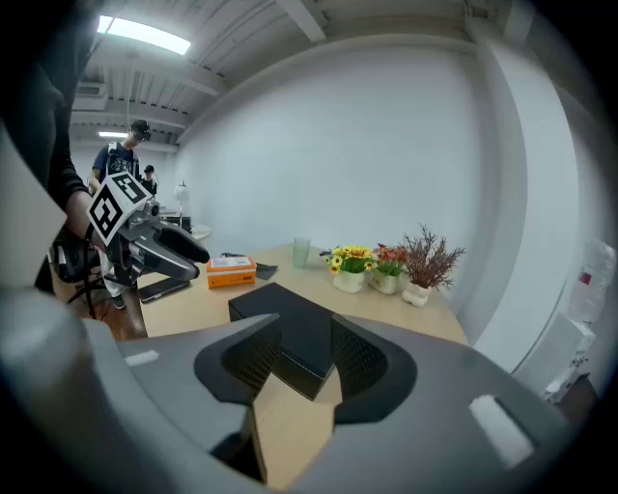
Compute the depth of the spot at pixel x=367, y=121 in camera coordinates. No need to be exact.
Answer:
77 centimetres
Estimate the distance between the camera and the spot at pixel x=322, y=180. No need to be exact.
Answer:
100 centimetres
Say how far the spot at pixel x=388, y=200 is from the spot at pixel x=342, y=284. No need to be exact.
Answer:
62 centimetres
